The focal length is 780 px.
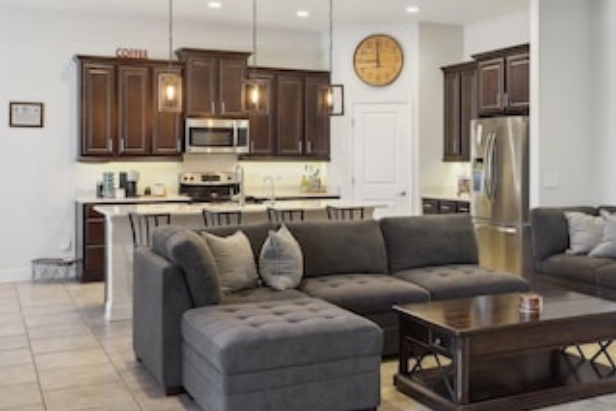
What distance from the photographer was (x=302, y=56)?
32.1 ft

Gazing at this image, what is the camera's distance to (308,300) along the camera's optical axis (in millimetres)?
4583

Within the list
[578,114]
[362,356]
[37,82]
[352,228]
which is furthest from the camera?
[37,82]

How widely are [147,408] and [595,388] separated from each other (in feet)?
7.87

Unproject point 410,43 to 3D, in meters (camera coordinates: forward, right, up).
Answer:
(8.97, 1.21, 1.91)

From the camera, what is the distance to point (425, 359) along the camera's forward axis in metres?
5.04

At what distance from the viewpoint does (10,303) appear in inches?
286

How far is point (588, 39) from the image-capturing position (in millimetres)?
7001

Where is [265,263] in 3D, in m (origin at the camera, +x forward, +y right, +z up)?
(5.13, -0.26, -0.37)

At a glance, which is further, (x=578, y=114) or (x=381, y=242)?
(x=578, y=114)

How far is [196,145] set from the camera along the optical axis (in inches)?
350

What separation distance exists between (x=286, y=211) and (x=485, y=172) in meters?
2.21

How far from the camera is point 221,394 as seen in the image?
373 centimetres

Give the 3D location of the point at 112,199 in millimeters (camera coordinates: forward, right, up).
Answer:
(8432, -2020, 77)

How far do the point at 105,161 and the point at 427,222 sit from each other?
13.8 ft

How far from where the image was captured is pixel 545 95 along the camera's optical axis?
6860mm

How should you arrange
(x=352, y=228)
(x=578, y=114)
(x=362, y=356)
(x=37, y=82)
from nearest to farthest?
(x=362, y=356), (x=352, y=228), (x=578, y=114), (x=37, y=82)

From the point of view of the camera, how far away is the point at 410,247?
5.74 meters

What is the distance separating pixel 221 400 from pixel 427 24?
625 cm

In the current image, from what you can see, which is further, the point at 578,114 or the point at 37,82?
the point at 37,82

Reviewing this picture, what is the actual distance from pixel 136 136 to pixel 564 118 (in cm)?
456

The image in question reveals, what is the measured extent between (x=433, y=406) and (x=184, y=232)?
175 centimetres

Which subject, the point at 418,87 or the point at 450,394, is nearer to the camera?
the point at 450,394
